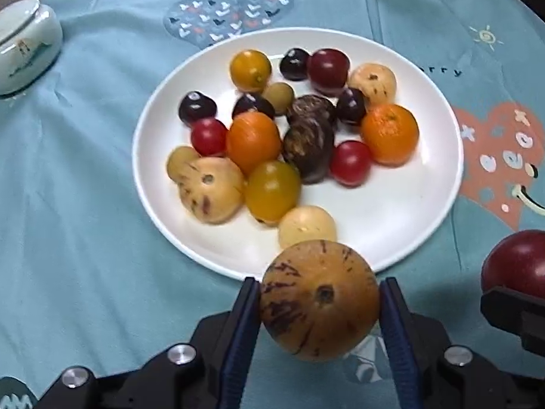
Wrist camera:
the speckled tan fruit at (319, 288) physical width	3.9 cm
which nearer the speckled tan fruit at (319, 288) vs the white plate at (386, 218)	the speckled tan fruit
